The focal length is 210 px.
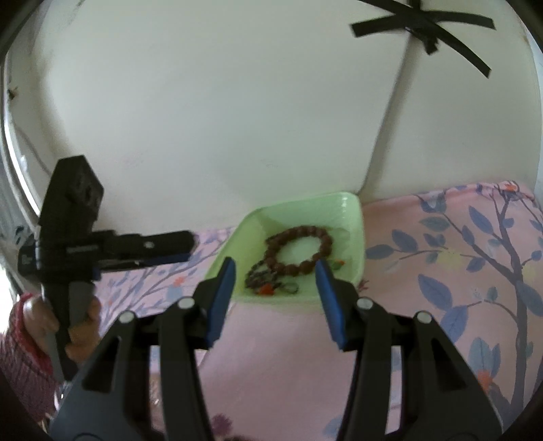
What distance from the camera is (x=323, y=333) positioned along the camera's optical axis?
17.5cm

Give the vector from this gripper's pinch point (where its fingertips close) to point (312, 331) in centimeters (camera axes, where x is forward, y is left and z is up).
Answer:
(5.1, -3.6, -7.9)

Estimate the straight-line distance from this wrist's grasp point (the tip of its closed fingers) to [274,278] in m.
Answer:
0.132

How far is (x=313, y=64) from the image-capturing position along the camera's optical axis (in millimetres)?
192

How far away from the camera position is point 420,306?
14.9 cm

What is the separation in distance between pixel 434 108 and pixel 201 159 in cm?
34.8

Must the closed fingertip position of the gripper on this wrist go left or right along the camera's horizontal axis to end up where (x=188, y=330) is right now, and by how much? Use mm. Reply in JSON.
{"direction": "left", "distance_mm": 33}

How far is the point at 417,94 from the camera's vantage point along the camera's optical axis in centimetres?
17.2

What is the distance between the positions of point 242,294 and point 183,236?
13.6cm

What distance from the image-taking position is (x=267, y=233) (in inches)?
13.23

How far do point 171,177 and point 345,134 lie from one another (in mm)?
309

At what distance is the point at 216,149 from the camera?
297 mm

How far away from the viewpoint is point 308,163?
0.273m

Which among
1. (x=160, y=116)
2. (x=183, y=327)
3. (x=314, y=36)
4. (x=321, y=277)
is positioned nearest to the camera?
(x=183, y=327)

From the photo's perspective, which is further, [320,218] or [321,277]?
[320,218]

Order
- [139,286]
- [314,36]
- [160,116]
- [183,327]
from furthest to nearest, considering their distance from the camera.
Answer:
1. [139,286]
2. [160,116]
3. [314,36]
4. [183,327]

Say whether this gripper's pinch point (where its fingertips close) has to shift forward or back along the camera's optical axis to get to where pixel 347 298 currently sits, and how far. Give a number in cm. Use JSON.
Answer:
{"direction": "back", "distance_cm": 4.8}

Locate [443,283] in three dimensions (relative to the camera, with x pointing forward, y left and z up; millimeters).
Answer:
(153, -172, -71)

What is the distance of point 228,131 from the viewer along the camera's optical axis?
0.274m

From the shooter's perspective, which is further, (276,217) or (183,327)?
(276,217)

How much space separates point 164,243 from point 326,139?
21.6 cm

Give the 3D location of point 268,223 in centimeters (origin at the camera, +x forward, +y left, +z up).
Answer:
(33.4, 1.0, -1.4)

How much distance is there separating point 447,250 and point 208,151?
0.357 meters

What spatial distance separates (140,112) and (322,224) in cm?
36.6

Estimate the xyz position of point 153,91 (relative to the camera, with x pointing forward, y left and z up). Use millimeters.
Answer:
(252, 196, 200)

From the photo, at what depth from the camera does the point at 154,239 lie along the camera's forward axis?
0.449 ft

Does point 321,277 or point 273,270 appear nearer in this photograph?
point 321,277
